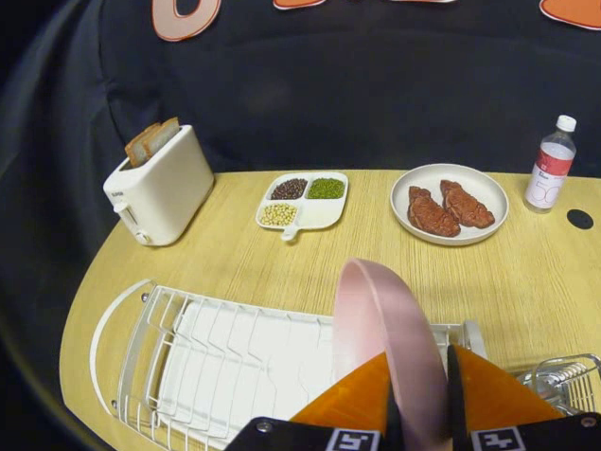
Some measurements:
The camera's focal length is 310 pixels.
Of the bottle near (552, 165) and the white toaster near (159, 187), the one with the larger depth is the white toaster.
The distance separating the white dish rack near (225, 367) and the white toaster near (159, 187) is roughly thirty-three centimetres.
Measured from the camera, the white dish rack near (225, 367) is thirty-five centimetres away.
